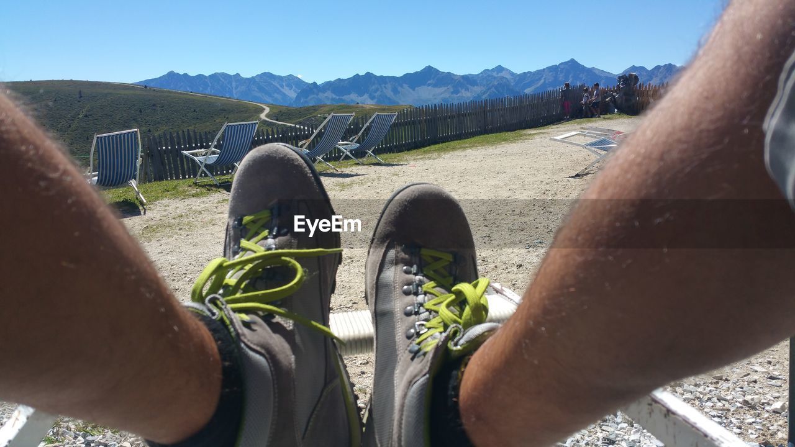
Is it the case that the hiking boot seen at x=419, y=308 lies farther from the camera than the spot at pixel x=48, y=330? (yes/no)
=> Yes.
I'd like to know the distance between the spot at pixel x=666, y=169 and the hiking boot seen at x=419, y=308. Answer in a sentence.
=> The 3D distance between the spot at pixel x=666, y=169 and the hiking boot seen at x=419, y=308 comes to 10.9 inches.
Along the viewing direction, how far away is the spot at pixel x=666, y=169? Answer in a sentence.
=> The spot at pixel x=666, y=169 is at a depth of 15.6 inches.
Range to the spot at pixel x=12, y=141? Answer in a sentence.
=> In camera coordinates, the spot at pixel x=12, y=141 has a depth of 16.0 inches.
